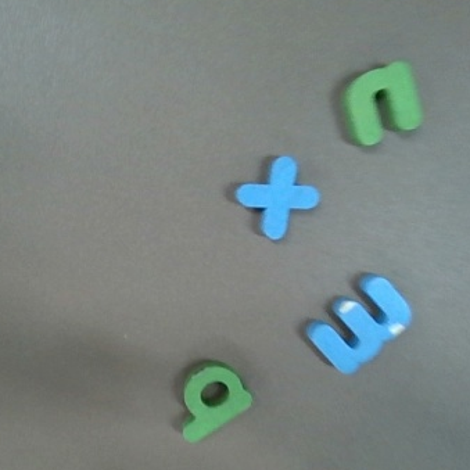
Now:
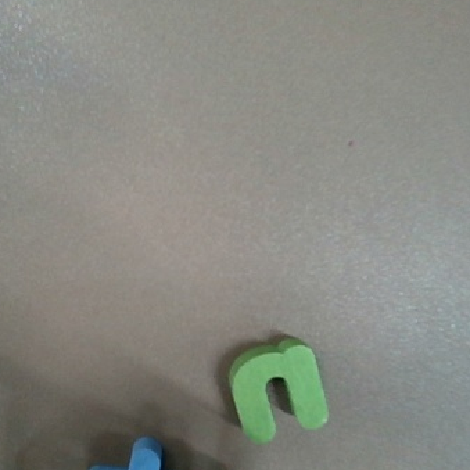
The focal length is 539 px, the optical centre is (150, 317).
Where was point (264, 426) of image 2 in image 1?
[372, 130]
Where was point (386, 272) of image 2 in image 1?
[458, 3]
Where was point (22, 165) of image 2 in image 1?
out of view
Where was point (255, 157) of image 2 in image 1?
out of view
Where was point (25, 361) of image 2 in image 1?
[185, 101]
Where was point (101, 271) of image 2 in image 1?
[242, 21]
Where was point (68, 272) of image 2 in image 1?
[217, 24]
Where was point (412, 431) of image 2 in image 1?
out of view
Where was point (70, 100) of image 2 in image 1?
out of view
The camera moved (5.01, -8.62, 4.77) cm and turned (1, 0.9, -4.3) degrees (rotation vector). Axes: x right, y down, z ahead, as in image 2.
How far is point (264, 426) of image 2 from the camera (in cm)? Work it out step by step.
In image 1: (372, 130)
Lens distortion: small
With the camera's turn undone = (372, 130) rotated by (-1, -0.9, 4.3) degrees = (374, 158)
Disparity in y = 158 - 426 = -268 px
Pixels from centre = 158 - 317 = -159 px
Depth = (focal length * move down - pixels from centre * move ahead) / disparity = (539 * (-8.62) - (-159) * 4.77) / (-268) = (-4646.18 - (-758.43)) / (-268) = -3887.75 / (-268) = 14.5 cm
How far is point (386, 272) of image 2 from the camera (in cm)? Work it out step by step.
In image 1: (458, 3)
Lens distortion: small
With the camera's turn undone = (458, 3) rotated by (-1, -0.9, 4.3) degrees = (466, 41)
Disparity in y = 41 - 272 = -231 px
Pixels from centre = 41 - 317 = -276 px
Depth = (focal length * move down - pixels from centre * move ahead) / disparity = (539 * (-8.62) - (-276) * 4.77) / (-231) = (-4646.18 - (-1316.52)) / (-231) = -3329.66 / (-231) = 14.4 cm
